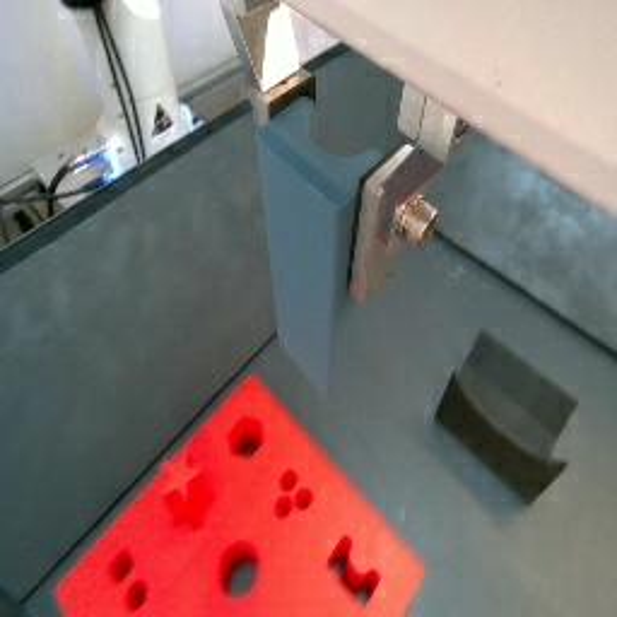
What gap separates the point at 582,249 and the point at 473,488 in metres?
0.309

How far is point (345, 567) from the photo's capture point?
0.355m

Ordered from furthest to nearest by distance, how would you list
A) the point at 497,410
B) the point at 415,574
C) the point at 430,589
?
1. the point at 497,410
2. the point at 430,589
3. the point at 415,574

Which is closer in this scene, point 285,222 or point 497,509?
point 285,222

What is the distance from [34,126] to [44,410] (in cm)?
69.9

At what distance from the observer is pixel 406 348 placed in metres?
0.514

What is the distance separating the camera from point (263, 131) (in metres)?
0.127

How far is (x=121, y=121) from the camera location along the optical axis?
1.957ft

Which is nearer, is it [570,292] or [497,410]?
[497,410]

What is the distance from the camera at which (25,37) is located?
0.772 metres

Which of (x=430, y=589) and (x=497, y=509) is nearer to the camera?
(x=430, y=589)

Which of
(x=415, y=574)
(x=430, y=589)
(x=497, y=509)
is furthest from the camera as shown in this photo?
(x=497, y=509)

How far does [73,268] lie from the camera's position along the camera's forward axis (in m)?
0.390

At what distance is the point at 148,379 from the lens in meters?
0.428

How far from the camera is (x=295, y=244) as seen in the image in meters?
0.140

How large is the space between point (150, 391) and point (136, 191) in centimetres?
17.1

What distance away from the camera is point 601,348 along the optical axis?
0.511 metres

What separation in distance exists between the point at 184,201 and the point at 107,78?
242 millimetres

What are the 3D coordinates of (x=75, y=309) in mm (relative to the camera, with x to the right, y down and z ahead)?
(-235, -1, 390)

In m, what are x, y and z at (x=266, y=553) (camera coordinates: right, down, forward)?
(-0.032, 0.164, 0.340)

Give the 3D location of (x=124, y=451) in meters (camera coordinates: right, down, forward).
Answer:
(-0.195, 0.116, 0.413)

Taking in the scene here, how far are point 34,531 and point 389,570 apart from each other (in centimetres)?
34.2

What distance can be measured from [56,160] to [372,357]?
2.623ft
